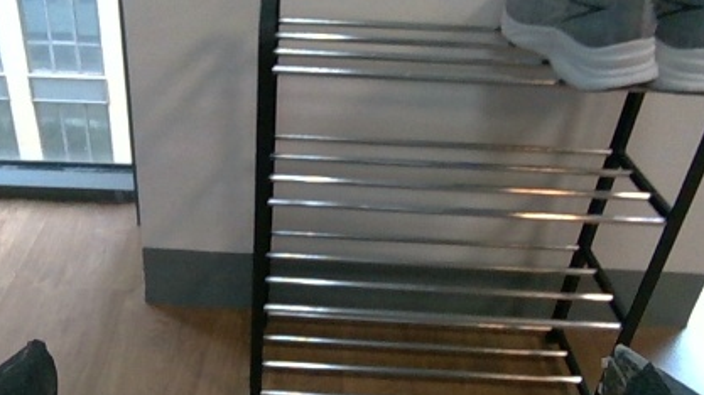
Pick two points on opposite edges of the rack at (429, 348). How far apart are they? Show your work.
Real span ≈ 46.8 cm
Edge pixels: (255, 190), (673, 245)
Span in pixels = √((673 − 255)² + (245 − 190)²) = 422 px
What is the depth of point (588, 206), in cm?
89.3
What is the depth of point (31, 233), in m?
1.28
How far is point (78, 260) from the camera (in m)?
1.18
